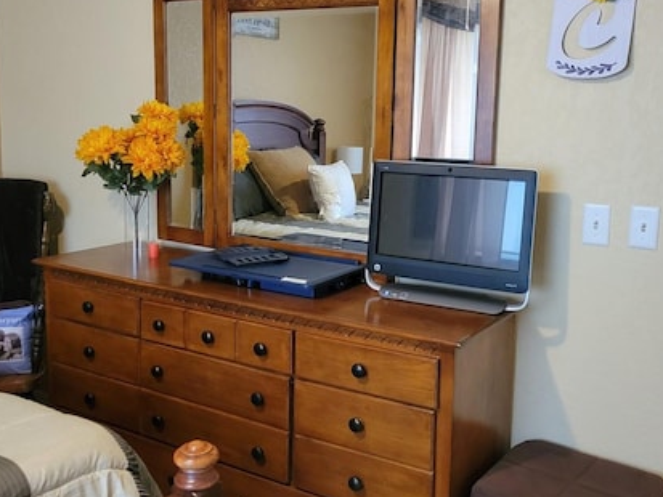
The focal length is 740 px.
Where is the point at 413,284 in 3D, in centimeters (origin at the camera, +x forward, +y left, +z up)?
(237, -26, -11)

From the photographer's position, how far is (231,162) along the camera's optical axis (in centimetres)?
271

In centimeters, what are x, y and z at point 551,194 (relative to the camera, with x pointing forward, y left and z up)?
(213, -64, 16)

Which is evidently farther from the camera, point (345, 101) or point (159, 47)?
point (159, 47)

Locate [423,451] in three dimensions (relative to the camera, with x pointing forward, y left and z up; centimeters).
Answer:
(192, -24, -52)

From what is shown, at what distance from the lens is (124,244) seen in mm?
3019

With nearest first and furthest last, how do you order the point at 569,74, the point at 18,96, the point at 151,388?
1. the point at 569,74
2. the point at 151,388
3. the point at 18,96

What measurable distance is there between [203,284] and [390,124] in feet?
2.55

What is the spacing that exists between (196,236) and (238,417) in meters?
0.85

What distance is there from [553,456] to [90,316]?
5.14ft

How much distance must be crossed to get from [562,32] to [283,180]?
41.8 inches

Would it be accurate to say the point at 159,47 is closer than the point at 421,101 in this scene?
No

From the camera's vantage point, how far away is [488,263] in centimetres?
210

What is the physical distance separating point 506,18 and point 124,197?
174 cm

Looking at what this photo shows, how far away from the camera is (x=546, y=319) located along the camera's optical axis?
7.15 feet

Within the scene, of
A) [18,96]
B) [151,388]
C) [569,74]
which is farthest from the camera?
[18,96]

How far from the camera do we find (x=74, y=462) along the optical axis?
58.5 inches

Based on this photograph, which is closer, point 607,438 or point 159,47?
point 607,438

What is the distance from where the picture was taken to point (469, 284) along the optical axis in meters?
2.14

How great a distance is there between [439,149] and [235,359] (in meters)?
0.89

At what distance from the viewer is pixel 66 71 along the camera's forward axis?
125 inches

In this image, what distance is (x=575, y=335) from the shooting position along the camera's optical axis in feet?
7.04

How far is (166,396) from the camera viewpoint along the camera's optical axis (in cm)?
242
